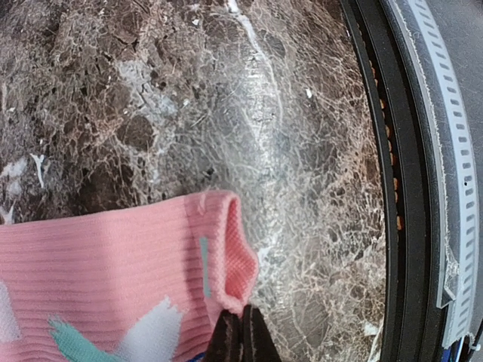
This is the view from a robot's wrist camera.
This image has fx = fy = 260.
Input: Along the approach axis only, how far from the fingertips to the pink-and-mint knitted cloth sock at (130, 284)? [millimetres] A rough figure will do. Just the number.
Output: 5
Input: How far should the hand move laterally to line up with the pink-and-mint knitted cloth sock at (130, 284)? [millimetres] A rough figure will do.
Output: left 45
